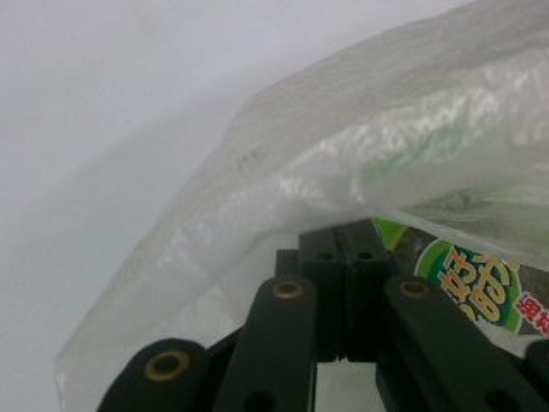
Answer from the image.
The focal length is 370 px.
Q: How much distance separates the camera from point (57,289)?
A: Roughly 6 inches from the viewpoint.
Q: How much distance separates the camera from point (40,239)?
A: Roughly 7 inches from the viewpoint.
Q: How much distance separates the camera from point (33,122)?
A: Roughly 7 inches from the viewpoint.
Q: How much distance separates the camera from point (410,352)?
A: Roughly 2 inches from the viewpoint.
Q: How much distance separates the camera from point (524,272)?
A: Roughly 7 inches from the viewpoint.
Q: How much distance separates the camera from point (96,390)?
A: Roughly 6 inches from the viewpoint.
